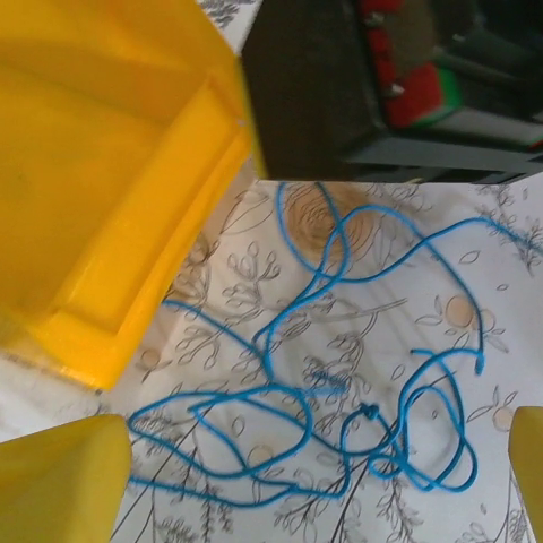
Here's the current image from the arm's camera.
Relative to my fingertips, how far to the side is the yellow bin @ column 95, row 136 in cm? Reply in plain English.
My estimate is 9.7 centimeters to the left.
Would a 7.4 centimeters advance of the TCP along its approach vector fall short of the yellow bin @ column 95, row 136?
yes
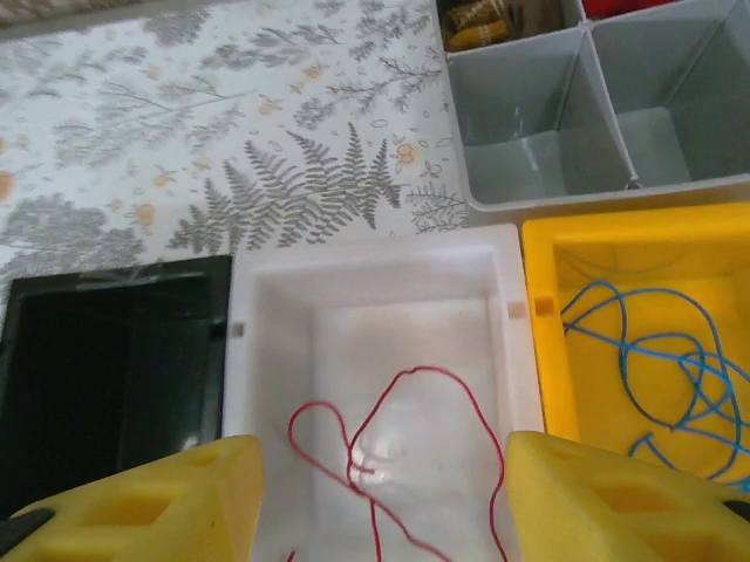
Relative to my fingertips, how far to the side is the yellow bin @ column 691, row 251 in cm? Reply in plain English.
My estimate is 12.5 centimeters to the right.
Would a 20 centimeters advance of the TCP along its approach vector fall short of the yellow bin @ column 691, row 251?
no
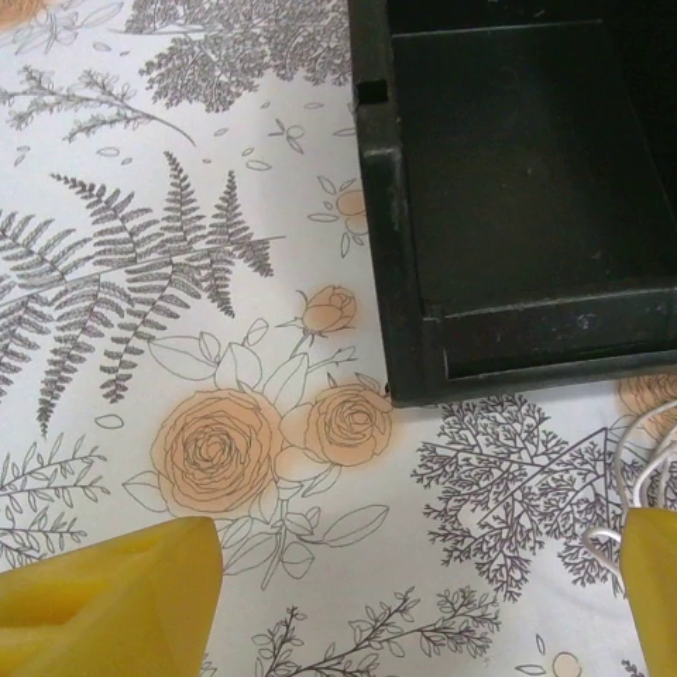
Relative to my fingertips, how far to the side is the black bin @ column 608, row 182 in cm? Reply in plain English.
My estimate is 7.2 centimeters to the right.
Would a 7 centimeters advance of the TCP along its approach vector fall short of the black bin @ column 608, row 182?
yes
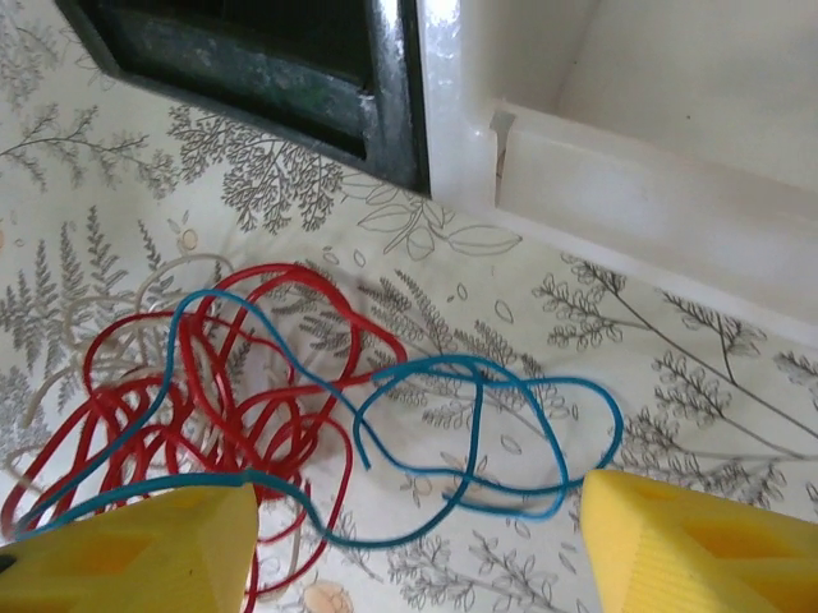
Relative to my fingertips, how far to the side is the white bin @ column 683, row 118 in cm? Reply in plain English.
My estimate is 6.3 centimeters to the right.
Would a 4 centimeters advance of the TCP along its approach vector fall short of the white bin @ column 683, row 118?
yes
